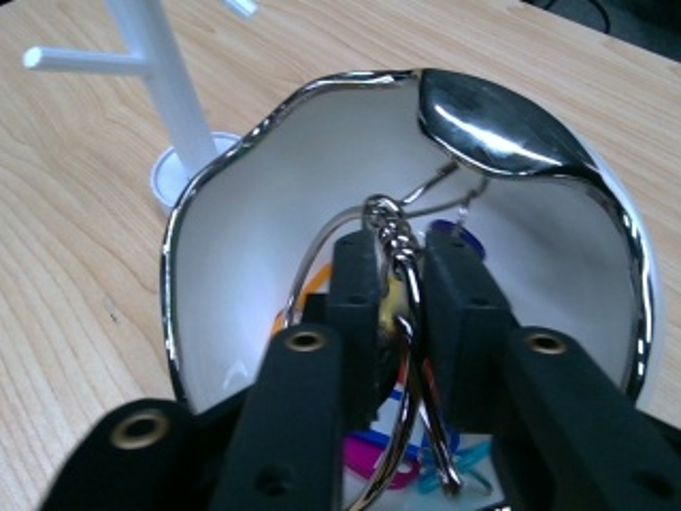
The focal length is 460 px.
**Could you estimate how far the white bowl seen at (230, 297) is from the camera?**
16.0 cm

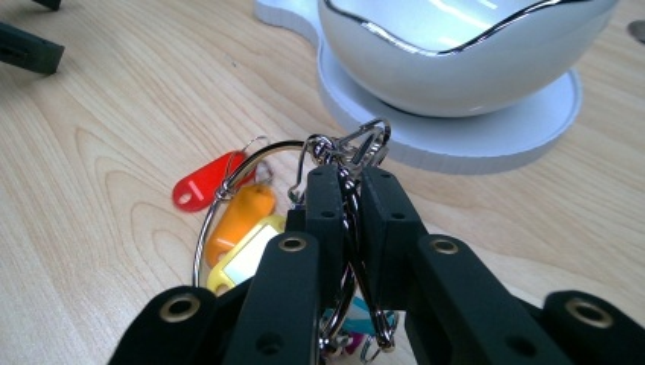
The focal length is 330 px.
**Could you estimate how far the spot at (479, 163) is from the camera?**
17.6 cm

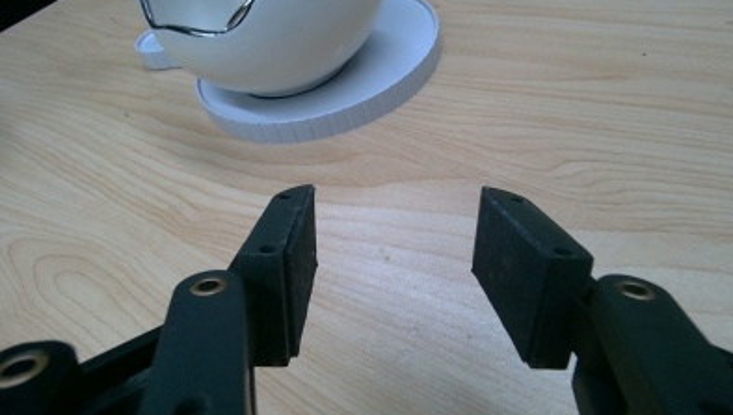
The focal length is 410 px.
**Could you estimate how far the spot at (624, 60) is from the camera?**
22.4 cm

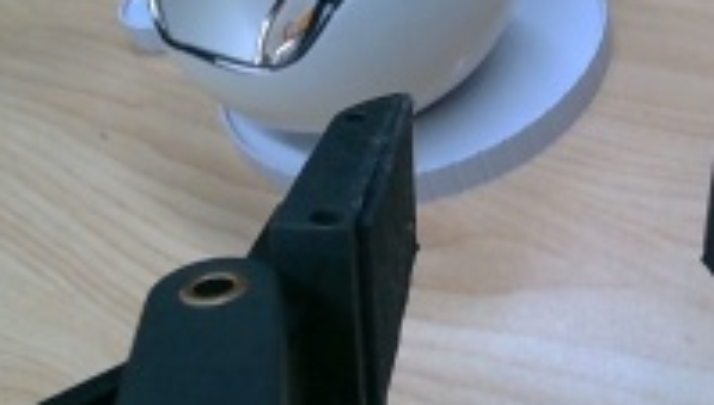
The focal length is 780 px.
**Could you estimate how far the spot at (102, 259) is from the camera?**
32.0 cm

